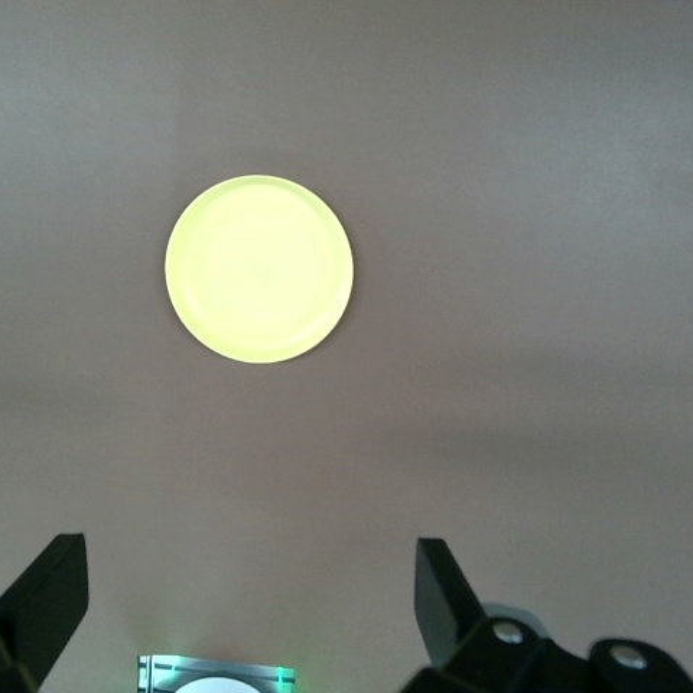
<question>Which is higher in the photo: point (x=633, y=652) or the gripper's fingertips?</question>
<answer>the gripper's fingertips</answer>
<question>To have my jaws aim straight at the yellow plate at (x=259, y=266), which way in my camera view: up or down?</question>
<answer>up</answer>
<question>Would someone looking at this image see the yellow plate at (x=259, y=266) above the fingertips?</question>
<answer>yes</answer>
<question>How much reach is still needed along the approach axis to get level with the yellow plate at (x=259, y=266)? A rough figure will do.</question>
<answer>415 millimeters</answer>
